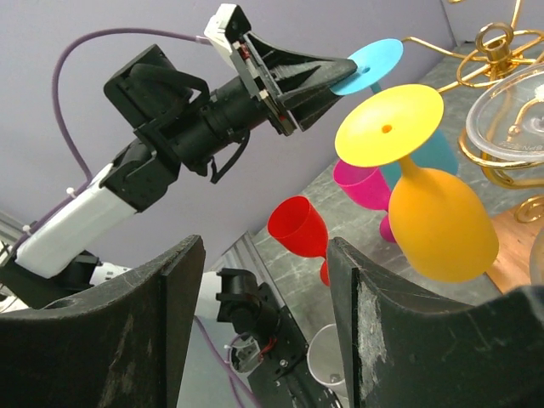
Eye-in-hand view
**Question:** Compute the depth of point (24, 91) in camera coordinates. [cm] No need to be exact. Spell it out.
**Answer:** Fifty-nine centimetres

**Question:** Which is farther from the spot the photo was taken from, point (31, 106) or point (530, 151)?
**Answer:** Point (31, 106)

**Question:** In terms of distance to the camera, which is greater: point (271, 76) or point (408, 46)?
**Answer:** Point (408, 46)

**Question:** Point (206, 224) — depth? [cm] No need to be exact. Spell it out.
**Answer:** Eighty-two centimetres

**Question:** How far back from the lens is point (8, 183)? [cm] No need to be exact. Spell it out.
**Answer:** Sixty-four centimetres

